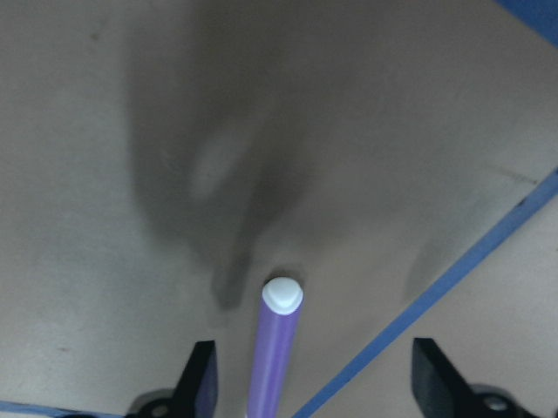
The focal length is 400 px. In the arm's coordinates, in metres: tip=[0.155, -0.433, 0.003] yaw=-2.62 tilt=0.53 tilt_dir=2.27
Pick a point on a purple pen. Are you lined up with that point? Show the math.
Purple pen: at (282, 293)
Going straight down, the gripper lands at: (306, 320)
Gap right in the picture ~ -0.011 m
Gap up in the picture ~ 0.029 m
Picture right, in the arm's axes = (cos(yaw), sin(yaw)) = (cos(-2.62), sin(-2.62)) = (-0.867, -0.498)
Picture up, in the arm's axes = (-sin(yaw), cos(yaw)) = (0.498, -0.867)
Move = gap right * picture right + gap up * picture up = -0.011 * (-0.867, -0.498) + 0.029 * (0.498, -0.867) = (0.024, -0.020) m
Target = tip + move = (0.155, -0.433) + (0.024, -0.020) = (0.179, -0.453) m
Length of the move = sqrt(0.024**2 + (-0.020)**2) = 0.031 m
Lined up (within 0.02 m)? 0.031 >= 0.02, so no
